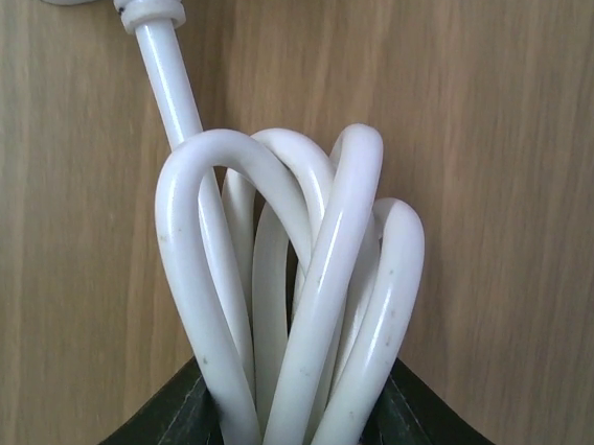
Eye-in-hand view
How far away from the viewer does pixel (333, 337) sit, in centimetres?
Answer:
Looks like 7.1 centimetres.
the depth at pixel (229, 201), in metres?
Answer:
Around 0.088 metres.
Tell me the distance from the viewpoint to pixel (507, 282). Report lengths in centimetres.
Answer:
I'd say 10.8 centimetres.
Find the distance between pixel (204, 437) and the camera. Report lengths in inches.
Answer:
About 2.6 inches from the camera.
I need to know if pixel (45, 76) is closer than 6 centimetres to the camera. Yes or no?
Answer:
No
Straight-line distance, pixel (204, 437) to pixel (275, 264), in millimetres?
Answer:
roughly 36 millimetres
